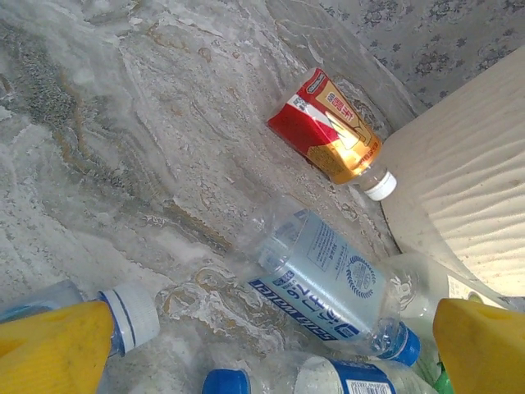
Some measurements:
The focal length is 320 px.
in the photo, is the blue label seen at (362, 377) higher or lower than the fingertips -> lower
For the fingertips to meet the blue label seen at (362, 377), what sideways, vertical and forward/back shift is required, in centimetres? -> right: 5.7 centimetres, down: 11.2 centimetres, forward: 6.0 centimetres
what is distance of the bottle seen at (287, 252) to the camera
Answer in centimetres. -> about 19.3 centimetres
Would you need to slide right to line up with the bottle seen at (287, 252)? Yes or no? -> yes
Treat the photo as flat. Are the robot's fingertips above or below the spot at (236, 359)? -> above
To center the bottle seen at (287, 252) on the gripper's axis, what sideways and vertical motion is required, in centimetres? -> right: 1.0 centimetres, down: 4.1 centimetres
